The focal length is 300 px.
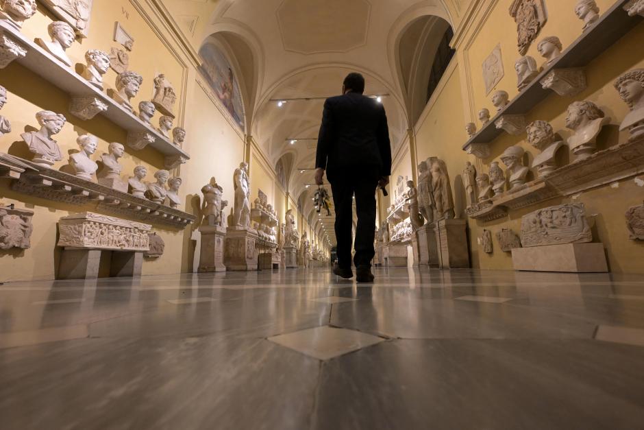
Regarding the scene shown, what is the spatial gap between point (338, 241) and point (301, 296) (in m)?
1.32

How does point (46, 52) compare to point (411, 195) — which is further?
point (411, 195)

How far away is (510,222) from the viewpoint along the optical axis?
15.1 feet

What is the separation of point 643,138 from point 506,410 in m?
3.25

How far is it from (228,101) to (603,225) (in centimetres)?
948

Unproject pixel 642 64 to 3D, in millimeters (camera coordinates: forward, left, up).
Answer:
(2703, -2897, 1354)

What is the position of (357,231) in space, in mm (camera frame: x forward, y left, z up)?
(2480, -298, -136)

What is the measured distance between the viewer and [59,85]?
12.0 ft

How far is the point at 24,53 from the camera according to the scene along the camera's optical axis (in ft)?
9.80

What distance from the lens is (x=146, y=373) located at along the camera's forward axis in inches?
15.3

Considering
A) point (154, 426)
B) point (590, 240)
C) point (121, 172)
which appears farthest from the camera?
point (121, 172)

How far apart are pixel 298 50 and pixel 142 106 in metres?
6.94

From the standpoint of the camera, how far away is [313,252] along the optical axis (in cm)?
2806

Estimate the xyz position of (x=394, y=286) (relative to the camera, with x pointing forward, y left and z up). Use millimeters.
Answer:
(1841, -448, -438)

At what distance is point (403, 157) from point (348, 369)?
12.3 m

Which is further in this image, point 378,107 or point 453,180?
point 453,180

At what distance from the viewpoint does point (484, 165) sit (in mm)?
5379

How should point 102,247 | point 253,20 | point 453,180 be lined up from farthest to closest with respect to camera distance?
1. point 253,20
2. point 453,180
3. point 102,247

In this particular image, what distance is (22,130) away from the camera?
3287mm

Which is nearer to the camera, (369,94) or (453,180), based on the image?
(453,180)

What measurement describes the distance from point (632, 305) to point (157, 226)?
5.84 meters

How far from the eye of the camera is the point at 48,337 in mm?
605

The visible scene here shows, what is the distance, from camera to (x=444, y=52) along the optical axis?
8.23 meters
